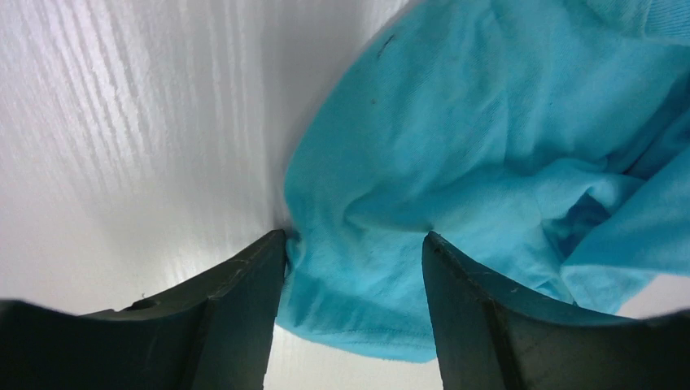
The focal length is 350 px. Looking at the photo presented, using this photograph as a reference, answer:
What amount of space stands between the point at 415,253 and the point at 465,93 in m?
0.077

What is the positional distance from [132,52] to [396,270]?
5.36 inches

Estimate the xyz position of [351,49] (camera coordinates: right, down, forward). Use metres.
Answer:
(0.000, -0.047, 0.113)

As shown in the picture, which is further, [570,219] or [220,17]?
[570,219]

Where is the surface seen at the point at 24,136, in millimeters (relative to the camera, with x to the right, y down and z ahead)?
(-104, -19, 111)

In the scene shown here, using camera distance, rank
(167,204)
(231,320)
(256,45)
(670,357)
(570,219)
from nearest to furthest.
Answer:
(670,357)
(231,320)
(256,45)
(167,204)
(570,219)

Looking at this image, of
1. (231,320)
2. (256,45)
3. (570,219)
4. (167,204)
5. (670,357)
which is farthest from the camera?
(570,219)

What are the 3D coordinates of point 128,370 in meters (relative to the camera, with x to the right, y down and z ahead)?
(-0.034, 0.027, 0.053)

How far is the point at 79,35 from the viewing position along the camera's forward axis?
98 millimetres

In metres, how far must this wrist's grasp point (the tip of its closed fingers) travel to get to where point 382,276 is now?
0.034

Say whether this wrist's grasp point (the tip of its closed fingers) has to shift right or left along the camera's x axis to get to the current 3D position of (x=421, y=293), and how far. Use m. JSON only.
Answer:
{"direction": "right", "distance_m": 0.037}

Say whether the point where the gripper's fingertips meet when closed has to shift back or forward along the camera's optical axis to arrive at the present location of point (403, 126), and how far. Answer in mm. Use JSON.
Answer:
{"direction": "back", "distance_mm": 23}

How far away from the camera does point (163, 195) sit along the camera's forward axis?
0.130m

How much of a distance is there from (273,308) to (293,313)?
43mm

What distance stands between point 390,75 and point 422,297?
11.7 centimetres

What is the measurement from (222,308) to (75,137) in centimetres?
8.2

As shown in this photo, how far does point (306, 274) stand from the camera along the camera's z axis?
0.165 metres

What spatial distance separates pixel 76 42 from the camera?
9.9 cm

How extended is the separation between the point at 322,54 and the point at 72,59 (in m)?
0.073

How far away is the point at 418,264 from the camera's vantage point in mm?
172

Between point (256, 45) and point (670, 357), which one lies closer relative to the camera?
point (670, 357)

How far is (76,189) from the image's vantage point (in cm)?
12.3

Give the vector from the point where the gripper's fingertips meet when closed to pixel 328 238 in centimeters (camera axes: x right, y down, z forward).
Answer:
(-1.0, 0.0, 0.5)

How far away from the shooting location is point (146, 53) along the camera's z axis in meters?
0.103

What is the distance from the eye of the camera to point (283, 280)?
0.159 m

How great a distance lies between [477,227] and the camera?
0.153m

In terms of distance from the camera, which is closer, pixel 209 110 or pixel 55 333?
pixel 55 333
